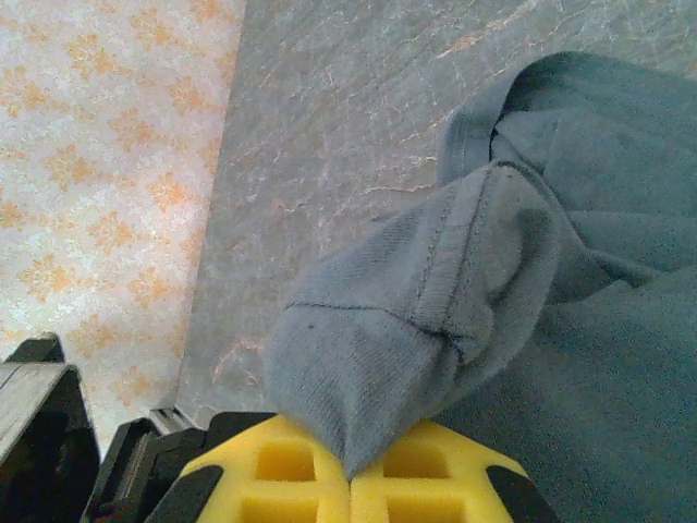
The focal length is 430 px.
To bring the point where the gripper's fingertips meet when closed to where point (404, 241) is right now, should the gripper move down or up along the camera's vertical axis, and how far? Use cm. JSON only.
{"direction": "up", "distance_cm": 3.8}

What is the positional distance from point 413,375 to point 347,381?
11mm

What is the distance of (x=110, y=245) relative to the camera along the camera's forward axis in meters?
0.575

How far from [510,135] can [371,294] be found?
20.3 centimetres

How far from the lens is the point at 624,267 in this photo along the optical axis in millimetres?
182

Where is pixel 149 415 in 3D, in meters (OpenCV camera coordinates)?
(-0.303, 0.235, 0.630)

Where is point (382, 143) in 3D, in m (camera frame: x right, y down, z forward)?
(0.024, -0.093, 0.347)

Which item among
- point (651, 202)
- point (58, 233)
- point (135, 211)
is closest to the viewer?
point (651, 202)

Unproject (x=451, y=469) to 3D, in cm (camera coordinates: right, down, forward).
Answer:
(1.5, 3.2, 6.5)

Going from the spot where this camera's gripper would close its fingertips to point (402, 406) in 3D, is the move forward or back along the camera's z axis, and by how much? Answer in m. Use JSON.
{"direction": "back", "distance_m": 0.027}

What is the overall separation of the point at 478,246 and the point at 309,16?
1.532 feet

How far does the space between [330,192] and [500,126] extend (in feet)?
0.575

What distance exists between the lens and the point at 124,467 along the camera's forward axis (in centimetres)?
14.5

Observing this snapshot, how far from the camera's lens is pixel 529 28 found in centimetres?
26.5

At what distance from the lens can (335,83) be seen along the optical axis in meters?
0.405

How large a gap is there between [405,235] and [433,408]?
0.032m

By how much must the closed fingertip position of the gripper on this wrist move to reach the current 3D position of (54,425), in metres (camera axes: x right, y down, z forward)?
(-0.072, 0.005, 0.008)

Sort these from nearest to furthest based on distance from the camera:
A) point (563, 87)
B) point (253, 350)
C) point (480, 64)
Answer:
1. point (563, 87)
2. point (480, 64)
3. point (253, 350)

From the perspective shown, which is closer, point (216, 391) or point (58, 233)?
point (216, 391)

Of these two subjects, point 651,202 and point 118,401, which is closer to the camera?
point 651,202

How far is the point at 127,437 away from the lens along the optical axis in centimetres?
15.4

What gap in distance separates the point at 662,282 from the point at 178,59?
0.652 m

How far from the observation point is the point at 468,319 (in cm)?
7.2

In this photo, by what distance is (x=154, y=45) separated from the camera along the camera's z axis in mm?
587

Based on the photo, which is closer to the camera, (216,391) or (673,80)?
(673,80)

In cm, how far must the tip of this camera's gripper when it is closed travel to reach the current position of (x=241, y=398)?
39.4

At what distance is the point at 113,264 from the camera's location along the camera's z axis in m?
0.580
